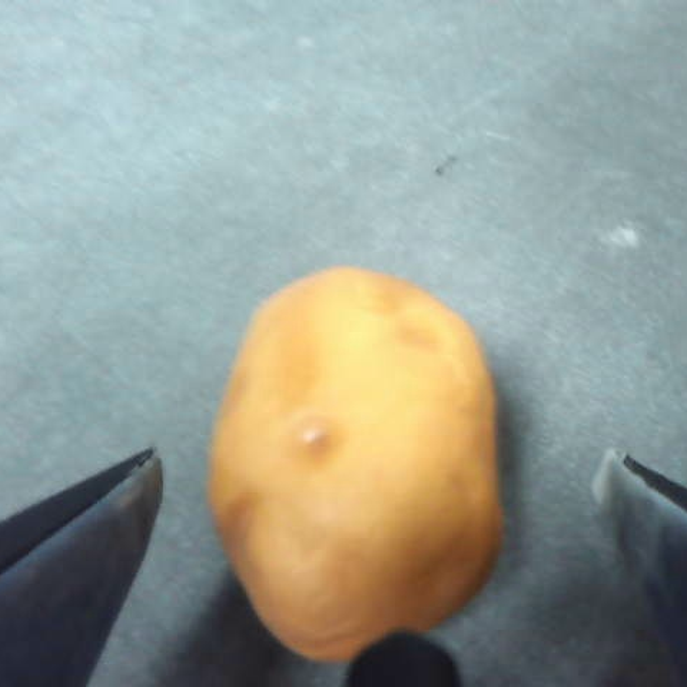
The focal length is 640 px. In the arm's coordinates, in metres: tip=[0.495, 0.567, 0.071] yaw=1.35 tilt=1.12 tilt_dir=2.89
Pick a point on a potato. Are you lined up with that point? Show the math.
Potato: pixel (355, 460)
Spot straight below the gripper: (394, 466)
Gap right in the picture ≈ -0.007 m
Gap up in the picture ≈ -0.008 m
Picture right, in the arm's axes = (cos(yaw), sin(yaw)) = (cos(1.35), sin(1.35)) = (0.219, 0.976)
Picture up, in the arm's axes = (-sin(yaw), cos(yaw)) = (-0.976, 0.219)
Move = gap right · picture right + gap up · picture up = -0.007 · (0.219, 0.976) + (-0.008) · (-0.976, 0.219) = (0.006, -0.009) m
Target = tip + move = (0.495, 0.567) + (0.006, -0.009) = (0.501, 0.558) m
Distance to move = √(0.006² + (-0.009)²) = 0.011 m
Lined up (within 0.02 m)? 0.011 < 0.02, so yes
